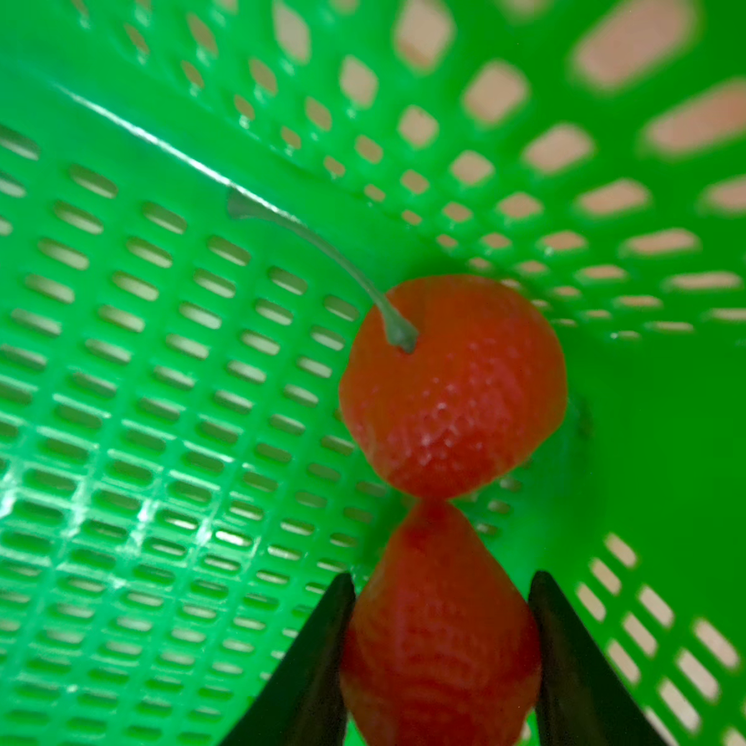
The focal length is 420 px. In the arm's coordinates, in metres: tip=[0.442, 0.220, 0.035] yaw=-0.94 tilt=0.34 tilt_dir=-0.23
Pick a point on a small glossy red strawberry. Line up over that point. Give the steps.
Small glossy red strawberry: at (439, 651)
Going straight down, the gripper lands at: (435, 604)
Offset right in the image ~ -0.004 m
Offset up in the image ~ 0.009 m, ignoring height (the point only appears below the landing spot because of the viewpoint)
Image right, in the arm's axes = (cos(yaw), sin(yaw)) = (cos(-0.94), sin(-0.94)) = (0.590, -0.808)
Image up, in the arm's axes = (-sin(yaw), cos(yaw)) = (0.808, 0.590)
Move = offset right * image right + offset up * image up = -0.004 * (0.590, -0.808) + 0.009 * (0.808, 0.590) = (0.005, 0.009) m
Target = tip + move = (0.442, 0.220) + (0.005, 0.009) = (0.447, 0.229) m
Distance to move = sqrt(0.005**2 + 0.009**2) = 0.010 m
Lined up to begin with (within 0.02 m)? 0.010 < 0.02, so yes
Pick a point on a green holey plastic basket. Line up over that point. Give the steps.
Green holey plastic basket: at (32, 386)
Going straight down, the gripper lands at: (435, 604)
Offset right in the image ~ -0.088 m
Offset up in the image ~ 0.044 m
Image right, in the arm's axes = (cos(yaw), sin(yaw)) = (cos(-0.94), sin(-0.94)) = (0.590, -0.808)
Image up, in the arm's axes = (-sin(yaw), cos(yaw)) = (0.808, 0.590)
Move = offset right * image right + offset up * image up = -0.088 * (0.590, -0.808) + 0.044 * (0.808, 0.590) = (-0.016, 0.097) m
Target = tip + move = (0.442, 0.220) + (-0.016, 0.097) = (0.426, 0.317) m
Distance to move = sqrt((-0.016)**2 + 0.097**2) = 0.098 m
Lined up to begin with (within 0.02 m)? 0.098 >= 0.02, so no
